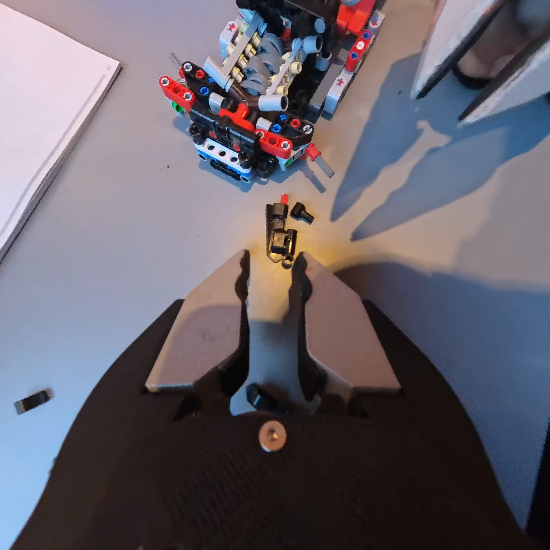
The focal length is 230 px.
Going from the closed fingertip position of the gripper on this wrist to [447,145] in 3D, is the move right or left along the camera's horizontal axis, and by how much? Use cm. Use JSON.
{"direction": "right", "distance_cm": 12.2}

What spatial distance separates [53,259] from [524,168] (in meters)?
0.330

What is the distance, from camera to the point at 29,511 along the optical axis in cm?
14.0

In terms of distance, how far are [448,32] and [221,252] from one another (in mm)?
136

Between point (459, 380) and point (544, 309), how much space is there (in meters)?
0.076

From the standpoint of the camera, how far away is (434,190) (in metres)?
0.161

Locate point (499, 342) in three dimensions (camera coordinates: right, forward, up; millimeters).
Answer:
(148, 153, -44)

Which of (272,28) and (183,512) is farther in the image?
(272,28)

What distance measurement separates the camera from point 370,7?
0.463ft

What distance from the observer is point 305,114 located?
0.153m

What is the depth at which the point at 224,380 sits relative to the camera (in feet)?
0.226

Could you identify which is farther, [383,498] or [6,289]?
[6,289]

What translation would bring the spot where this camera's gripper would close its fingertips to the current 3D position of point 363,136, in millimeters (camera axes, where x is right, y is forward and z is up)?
(63, 11, 83)

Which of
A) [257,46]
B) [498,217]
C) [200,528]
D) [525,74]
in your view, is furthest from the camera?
[498,217]

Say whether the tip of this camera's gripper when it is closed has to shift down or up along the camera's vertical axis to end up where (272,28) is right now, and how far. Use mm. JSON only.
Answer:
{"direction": "up", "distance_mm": 129}

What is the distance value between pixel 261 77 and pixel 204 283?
0.119 meters

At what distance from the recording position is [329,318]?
0.278ft

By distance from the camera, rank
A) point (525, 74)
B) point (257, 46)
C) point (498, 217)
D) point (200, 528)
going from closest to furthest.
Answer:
point (200, 528) → point (525, 74) → point (257, 46) → point (498, 217)

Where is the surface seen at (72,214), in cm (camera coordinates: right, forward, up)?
(-13.7, 15.6, 4.1)

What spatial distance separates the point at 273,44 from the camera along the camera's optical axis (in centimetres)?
13.2

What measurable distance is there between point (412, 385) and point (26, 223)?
0.768 feet

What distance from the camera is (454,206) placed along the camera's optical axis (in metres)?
0.160

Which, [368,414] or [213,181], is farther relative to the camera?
[213,181]

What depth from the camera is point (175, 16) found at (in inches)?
6.64

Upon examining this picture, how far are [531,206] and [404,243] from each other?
0.309ft

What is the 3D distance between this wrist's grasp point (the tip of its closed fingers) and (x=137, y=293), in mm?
95

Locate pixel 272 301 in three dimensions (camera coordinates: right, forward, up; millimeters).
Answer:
(-2, 154, -17)
